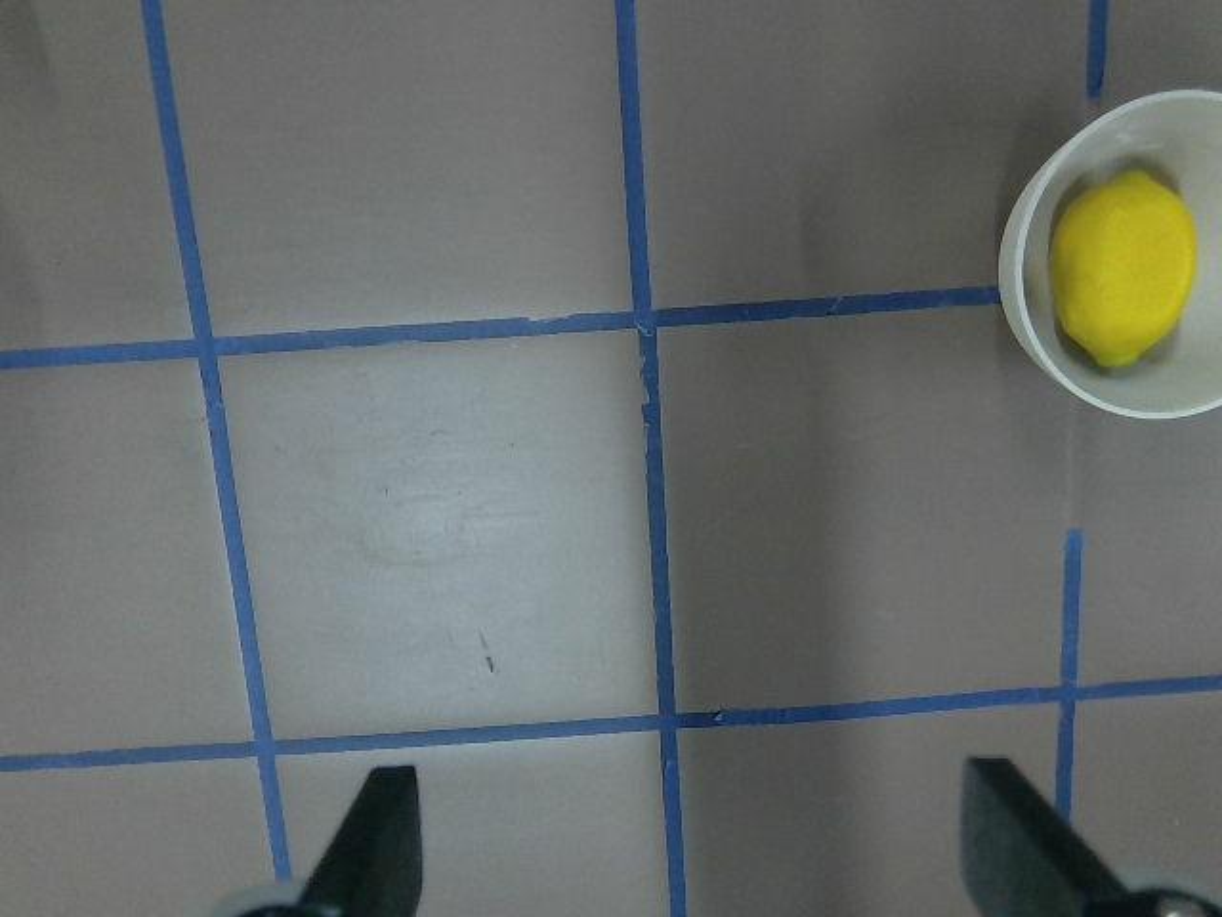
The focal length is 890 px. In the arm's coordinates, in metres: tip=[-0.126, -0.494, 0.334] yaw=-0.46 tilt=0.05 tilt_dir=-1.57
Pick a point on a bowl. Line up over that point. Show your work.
Bowl: pixel (1165, 134)
Going straight down, the gripper lands at: (628, 468)
Offset right in the picture ≈ 0.267 m
Offset up in the picture ≈ 0.168 m
Picture right, in the arm's axes = (cos(yaw), sin(yaw)) = (cos(-0.46), sin(-0.46)) = (0.896, -0.444)
Picture up, in the arm's axes = (-sin(yaw), cos(yaw)) = (0.444, 0.896)
Move = offset right * picture right + offset up * picture up = 0.267 * (0.896, -0.444) + 0.168 * (0.444, 0.896) = (0.314, 0.032) m
New position = tip + move = (-0.126, -0.494) + (0.314, 0.032) = (0.188, -0.462) m
Distance to move = sqrt(0.314^2 + 0.032^2) = 0.316 m
Lined up before moving (within 0.02 m)? 0.316 >= 0.02, so no
